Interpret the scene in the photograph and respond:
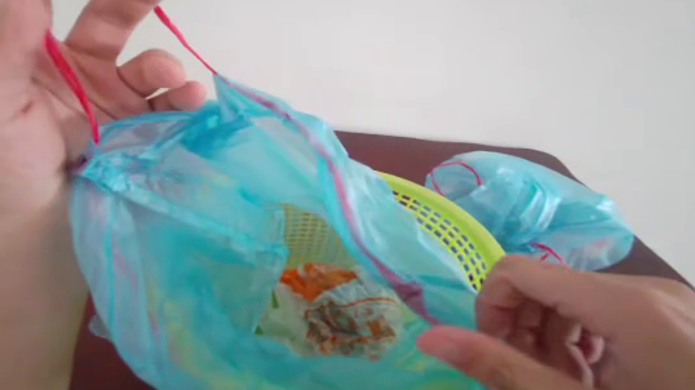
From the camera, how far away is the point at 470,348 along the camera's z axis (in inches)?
6.84

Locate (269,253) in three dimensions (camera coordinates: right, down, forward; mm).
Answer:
(-58, 57, 303)

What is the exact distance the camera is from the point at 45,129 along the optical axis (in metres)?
0.15

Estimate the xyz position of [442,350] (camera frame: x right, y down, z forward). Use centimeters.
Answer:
(3.7, 8.1, 17.7)

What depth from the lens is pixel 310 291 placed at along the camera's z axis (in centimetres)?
34.1

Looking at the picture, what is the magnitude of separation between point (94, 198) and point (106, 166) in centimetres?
1.9

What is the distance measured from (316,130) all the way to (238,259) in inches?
5.95

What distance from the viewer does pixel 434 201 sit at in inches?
14.63

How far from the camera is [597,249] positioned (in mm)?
537

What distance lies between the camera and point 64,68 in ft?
0.49

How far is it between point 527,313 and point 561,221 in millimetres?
285

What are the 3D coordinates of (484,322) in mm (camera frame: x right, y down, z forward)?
(66, 82, 220)

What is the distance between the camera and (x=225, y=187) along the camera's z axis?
25.1cm

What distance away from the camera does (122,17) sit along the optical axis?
6.02 inches

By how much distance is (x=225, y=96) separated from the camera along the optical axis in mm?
187
